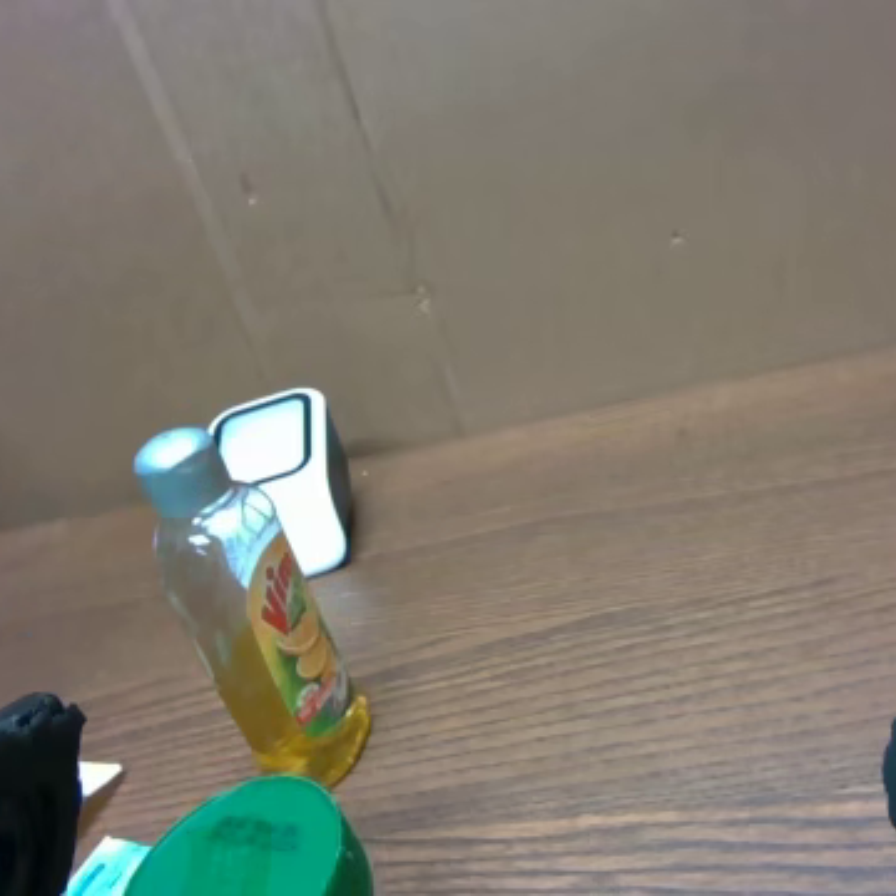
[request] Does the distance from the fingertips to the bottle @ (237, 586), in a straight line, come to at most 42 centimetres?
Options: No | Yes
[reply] Yes
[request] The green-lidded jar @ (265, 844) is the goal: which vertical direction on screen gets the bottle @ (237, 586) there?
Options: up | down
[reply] down
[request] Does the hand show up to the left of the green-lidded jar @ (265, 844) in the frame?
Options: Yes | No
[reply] No
